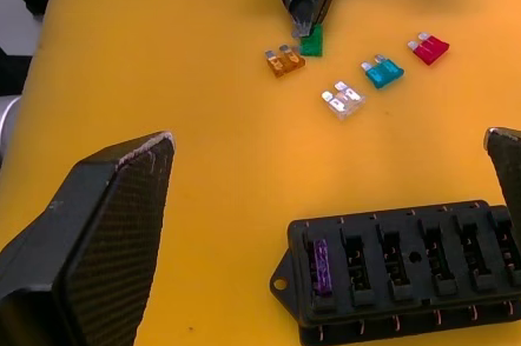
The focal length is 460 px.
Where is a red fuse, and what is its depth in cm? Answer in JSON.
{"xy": [427, 47], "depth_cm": 26.0}
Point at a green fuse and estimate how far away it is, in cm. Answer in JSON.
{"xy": [311, 42], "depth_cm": 26.0}
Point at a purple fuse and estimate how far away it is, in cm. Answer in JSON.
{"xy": [320, 245], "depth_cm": 17.2}
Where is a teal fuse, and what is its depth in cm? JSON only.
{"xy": [386, 72], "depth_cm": 25.0}
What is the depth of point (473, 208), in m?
0.187
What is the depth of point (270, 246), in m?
0.203
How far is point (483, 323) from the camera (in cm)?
17.7
